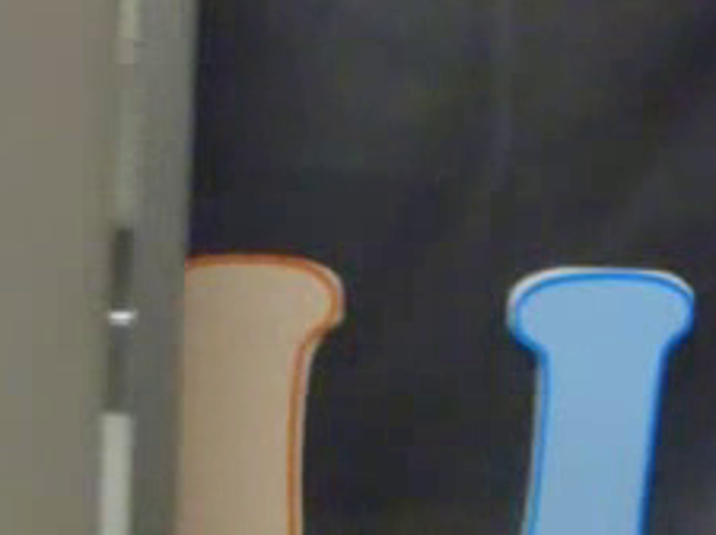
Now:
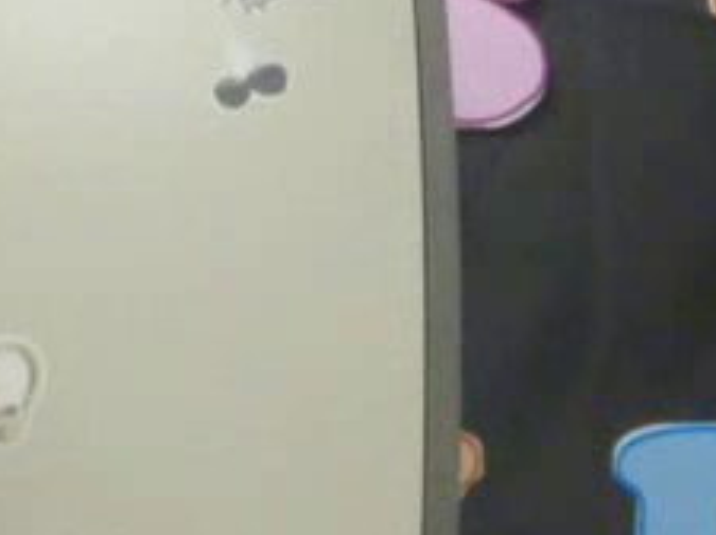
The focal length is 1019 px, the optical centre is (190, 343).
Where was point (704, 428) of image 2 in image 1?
[626, 276]
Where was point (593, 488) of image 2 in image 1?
[484, 342]
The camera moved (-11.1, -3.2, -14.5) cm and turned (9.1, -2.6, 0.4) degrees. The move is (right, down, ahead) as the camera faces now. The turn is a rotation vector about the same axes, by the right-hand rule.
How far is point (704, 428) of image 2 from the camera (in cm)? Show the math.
Same point in image 1: (626, 276)
Lens distortion: too large to triangulate
Depth by eye: about 84.5 cm
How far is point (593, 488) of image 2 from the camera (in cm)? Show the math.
Same point in image 1: (484, 342)
Lens distortion: too large to triangulate
Depth by eye: about 83.1 cm
